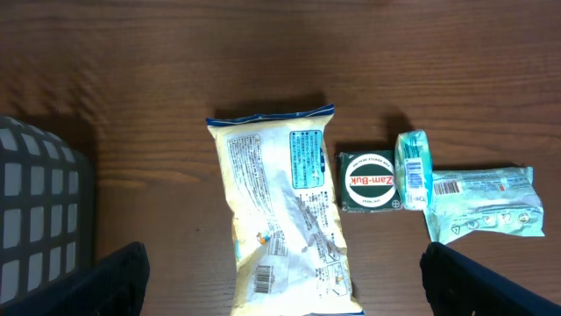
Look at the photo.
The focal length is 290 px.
Operator: Does the end effector need a leftward or rightward shift to align with the grey basket at <47, 179>? Tell me briefly.
Robot: My answer: left.
Operator: What is the fingertip distance to the green Zam-Buk box at <369, 192>? Report lengths in m. Answer in a sentence.
Robot: The green Zam-Buk box at <369, 192> is 0.220 m away.
Operator: Can you tell how far the grey basket at <47, 179> is from the camera? Report lengths in m. Tell me briefly.
Robot: Maybe 0.235 m.
